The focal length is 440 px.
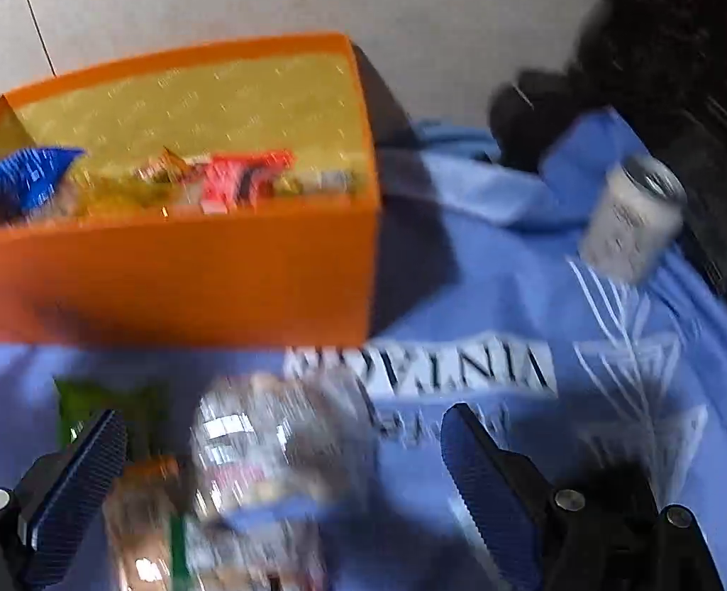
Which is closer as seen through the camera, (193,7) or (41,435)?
(41,435)

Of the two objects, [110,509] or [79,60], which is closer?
[110,509]

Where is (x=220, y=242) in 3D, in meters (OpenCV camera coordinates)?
(-0.061, -0.023, 0.181)

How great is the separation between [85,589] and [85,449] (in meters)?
0.169

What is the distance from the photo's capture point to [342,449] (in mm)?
199

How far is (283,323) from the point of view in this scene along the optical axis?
0.237 metres

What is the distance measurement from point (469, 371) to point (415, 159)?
0.613 feet

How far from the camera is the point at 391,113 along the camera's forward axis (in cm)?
36.9

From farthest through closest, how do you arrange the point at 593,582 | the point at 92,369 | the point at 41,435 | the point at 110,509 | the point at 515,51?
the point at 515,51
the point at 92,369
the point at 41,435
the point at 110,509
the point at 593,582

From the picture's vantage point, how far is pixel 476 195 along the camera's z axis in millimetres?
318

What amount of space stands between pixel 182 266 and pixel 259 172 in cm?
8.6

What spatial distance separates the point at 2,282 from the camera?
0.615 feet

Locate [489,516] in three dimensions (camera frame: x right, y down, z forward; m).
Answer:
(0.030, 0.048, 0.086)

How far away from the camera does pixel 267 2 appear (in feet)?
0.925

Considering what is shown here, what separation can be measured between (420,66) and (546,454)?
0.307 m

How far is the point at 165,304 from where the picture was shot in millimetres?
215

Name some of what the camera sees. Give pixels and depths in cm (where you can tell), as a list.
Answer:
- green packet (113,404)
- blue cloth (531,305): 27.9 cm
- white can (634,213): 25.0 cm
- blue bag (13,184): 22.9 cm
- orange box (169,291): 20.6 cm
- orange packet (141,560): 15.5 cm

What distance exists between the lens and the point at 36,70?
28.1cm
